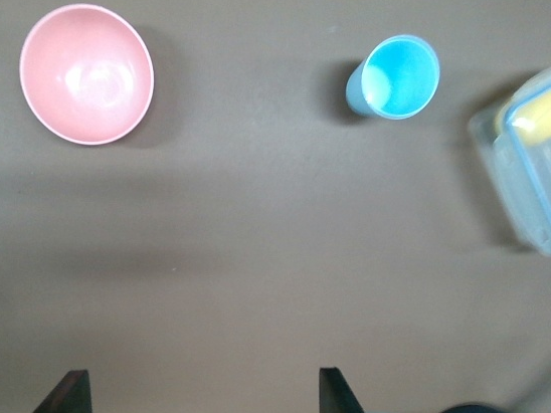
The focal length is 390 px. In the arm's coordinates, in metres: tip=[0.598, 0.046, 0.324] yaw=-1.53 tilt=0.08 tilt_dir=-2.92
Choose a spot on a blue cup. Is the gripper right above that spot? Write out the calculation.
Blue cup: at (393, 84)
Spot straight below the gripper: (216, 228)
Error right in the picture: about 0.207 m
Error up in the picture: about 0.167 m
Picture right, in the arm's axes = (cos(yaw), sin(yaw)) = (cos(-1.53), sin(-1.53)) = (0.041, -0.999)
Picture up, in the arm's axes = (-sin(yaw), cos(yaw)) = (0.999, 0.041)
Move = error right * picture right + error up * picture up = 0.207 * (0.041, -0.999) + 0.167 * (0.999, 0.041) = (0.175, -0.200) m
New position = tip + move = (0.598, 0.046) + (0.175, -0.200) = (0.773, -0.154) m
Length of the move = sqrt(0.175^2 + (-0.200)^2) = 0.266 m
Lined up (within 0.02 m)? 0.266 >= 0.02, so no
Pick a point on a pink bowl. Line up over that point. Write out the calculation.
Pink bowl: at (84, 63)
Spot straight below the gripper: (216, 228)
Error right in the picture: about -0.139 m
Error up in the picture: about 0.190 m
Picture right, in the arm's axes = (cos(yaw), sin(yaw)) = (cos(-1.53), sin(-1.53)) = (0.041, -0.999)
Picture up, in the arm's axes = (-sin(yaw), cos(yaw)) = (0.999, 0.041)
Move = error right * picture right + error up * picture up = -0.139 * (0.041, -0.999) + 0.190 * (0.999, 0.041) = (0.184, 0.147) m
New position = tip + move = (0.598, 0.046) + (0.184, 0.147) = (0.782, 0.193) m
Length of the move = sqrt(0.184^2 + 0.147^2) = 0.236 m
Lined up before moving (within 0.02 m)? 0.236 >= 0.02, so no
